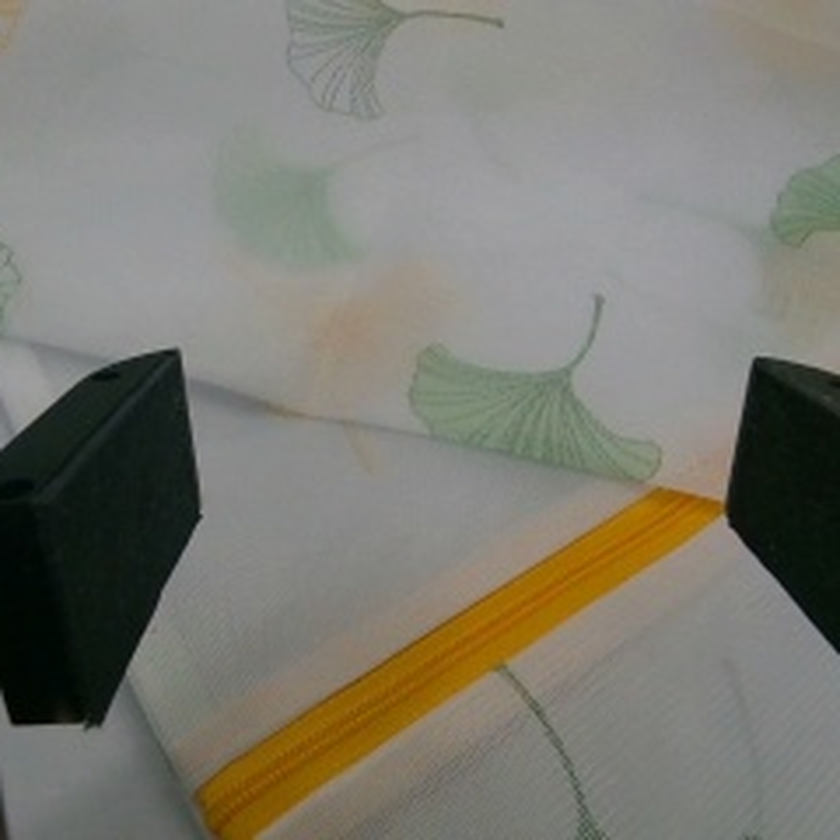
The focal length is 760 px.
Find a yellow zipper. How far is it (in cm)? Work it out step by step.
Location: (334, 736)
Edge pixels: (439, 628), (474, 681)
Apparent size = √((474 - 439)² + (681 - 628)²) = 64 px
Physical size ≈ 1.1 cm
Distance from the camera = focal length × physical size / apparent size = 760 × 1.1 / 64 = 13.1 cm
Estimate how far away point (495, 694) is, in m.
0.14
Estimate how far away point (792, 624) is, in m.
0.15
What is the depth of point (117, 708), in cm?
13.3
